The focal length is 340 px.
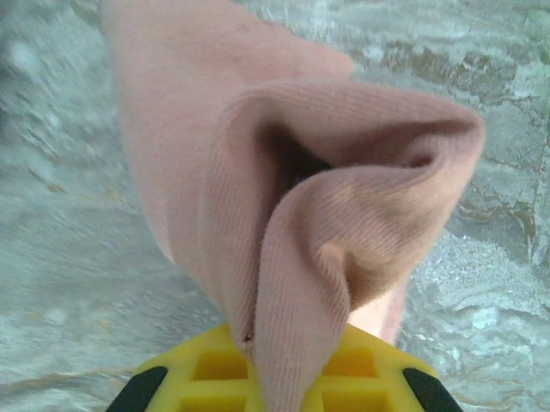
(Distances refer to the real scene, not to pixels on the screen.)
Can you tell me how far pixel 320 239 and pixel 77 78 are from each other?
23.8cm

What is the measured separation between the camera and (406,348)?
248mm

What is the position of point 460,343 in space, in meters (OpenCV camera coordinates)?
(0.138, 0.105, 0.255)

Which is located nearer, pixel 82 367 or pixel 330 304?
pixel 330 304

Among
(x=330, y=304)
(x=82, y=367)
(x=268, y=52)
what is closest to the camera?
(x=330, y=304)

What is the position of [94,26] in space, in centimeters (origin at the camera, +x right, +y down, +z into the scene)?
(-12.7, -12.4, 22.9)

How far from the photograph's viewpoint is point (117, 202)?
22.3 cm

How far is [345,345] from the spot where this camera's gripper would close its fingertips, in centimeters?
2.5

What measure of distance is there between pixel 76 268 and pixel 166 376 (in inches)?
7.51

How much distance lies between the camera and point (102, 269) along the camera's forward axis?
218 mm

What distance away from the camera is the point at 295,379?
0.192ft

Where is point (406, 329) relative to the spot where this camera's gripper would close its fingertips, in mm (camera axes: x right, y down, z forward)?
(94, 56, 156)

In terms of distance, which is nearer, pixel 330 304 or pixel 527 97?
pixel 330 304

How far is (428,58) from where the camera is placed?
270 mm

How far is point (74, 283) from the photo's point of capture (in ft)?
0.70

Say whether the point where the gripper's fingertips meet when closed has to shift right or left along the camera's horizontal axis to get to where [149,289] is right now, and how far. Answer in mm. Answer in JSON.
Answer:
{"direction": "left", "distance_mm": 87}

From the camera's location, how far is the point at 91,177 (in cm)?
22.2

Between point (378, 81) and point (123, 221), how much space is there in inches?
8.42

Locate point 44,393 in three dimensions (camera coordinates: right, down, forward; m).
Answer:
(-0.146, 0.116, 0.207)

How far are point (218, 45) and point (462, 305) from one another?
266 mm

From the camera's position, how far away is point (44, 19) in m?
0.22

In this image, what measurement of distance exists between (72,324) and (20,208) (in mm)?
82

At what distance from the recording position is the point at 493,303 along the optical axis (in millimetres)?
263

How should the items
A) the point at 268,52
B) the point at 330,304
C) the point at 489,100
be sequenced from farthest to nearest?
the point at 489,100, the point at 268,52, the point at 330,304

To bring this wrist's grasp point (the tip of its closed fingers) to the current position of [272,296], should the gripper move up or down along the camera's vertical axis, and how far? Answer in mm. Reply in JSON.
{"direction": "up", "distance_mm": 19}

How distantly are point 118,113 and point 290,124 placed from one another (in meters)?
0.20

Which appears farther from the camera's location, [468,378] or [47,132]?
[468,378]
